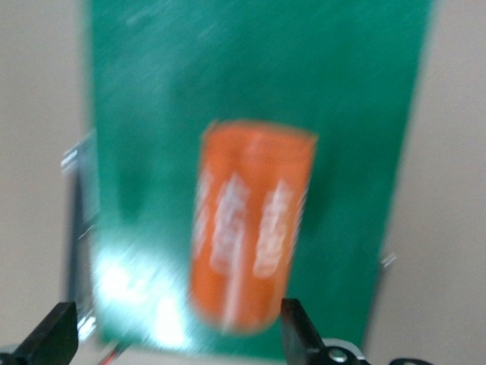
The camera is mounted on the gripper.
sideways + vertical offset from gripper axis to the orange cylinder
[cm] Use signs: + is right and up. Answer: 3.0, 6.7
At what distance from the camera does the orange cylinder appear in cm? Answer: 13.1
